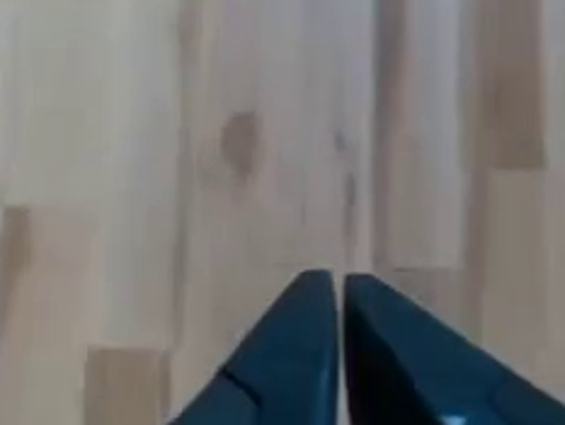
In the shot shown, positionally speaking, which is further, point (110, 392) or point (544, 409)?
point (110, 392)

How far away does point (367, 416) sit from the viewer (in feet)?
0.29

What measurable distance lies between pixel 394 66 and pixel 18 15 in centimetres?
18.9

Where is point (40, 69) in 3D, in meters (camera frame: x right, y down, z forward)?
(-0.119, -0.070, 0.381)

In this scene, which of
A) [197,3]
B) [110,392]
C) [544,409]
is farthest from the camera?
[197,3]

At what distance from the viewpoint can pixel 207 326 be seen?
370 mm

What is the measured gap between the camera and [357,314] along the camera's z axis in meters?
0.09

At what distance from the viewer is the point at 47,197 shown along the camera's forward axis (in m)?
0.37

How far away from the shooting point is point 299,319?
0.09 m

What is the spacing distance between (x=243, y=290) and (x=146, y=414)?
0.234ft

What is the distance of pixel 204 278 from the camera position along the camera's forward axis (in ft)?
1.23

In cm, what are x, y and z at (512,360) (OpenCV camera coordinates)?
(10.9, 7.0, 37.8)

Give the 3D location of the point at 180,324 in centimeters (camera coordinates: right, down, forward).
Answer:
(-4.8, 5.2, 37.0)

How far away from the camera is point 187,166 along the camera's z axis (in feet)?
1.25

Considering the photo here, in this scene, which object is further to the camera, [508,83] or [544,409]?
[508,83]

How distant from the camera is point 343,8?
395mm

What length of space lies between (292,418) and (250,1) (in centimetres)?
34.9

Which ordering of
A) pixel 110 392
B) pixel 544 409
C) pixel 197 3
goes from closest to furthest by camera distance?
1. pixel 544 409
2. pixel 110 392
3. pixel 197 3

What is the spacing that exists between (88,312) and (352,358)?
0.29 metres

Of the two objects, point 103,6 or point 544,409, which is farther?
point 103,6

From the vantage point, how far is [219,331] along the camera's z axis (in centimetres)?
37.1

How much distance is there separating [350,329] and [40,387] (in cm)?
30.2

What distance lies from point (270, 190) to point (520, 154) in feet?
0.41
